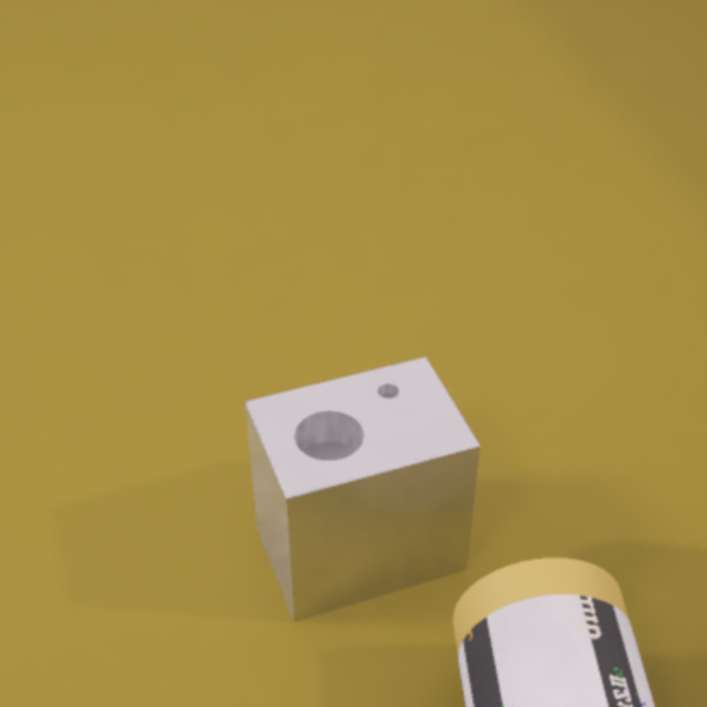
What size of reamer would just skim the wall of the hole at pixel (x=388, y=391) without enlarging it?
Roughly 0.008 m

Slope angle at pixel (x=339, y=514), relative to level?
Roughly 90°

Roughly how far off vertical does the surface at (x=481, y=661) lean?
Roughly 31°

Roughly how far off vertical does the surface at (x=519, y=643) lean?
Roughly 61°

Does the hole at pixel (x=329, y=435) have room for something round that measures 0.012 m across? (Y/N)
Y

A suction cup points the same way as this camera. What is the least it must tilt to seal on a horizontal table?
Roughly 48°

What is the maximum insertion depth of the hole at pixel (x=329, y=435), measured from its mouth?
Roughly 0.016 m

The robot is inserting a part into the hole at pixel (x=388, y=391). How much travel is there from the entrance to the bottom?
Roughly 0.005 m

